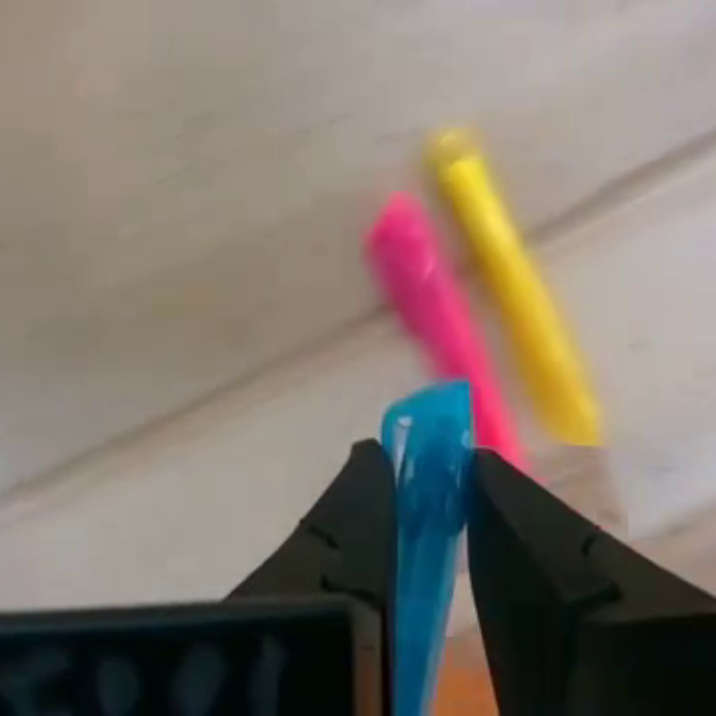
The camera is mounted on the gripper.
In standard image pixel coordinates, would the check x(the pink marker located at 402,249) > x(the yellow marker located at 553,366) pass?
no

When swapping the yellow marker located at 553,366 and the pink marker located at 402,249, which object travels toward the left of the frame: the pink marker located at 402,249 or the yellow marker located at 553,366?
the yellow marker

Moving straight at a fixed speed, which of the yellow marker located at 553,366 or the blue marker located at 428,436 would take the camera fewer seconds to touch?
the blue marker

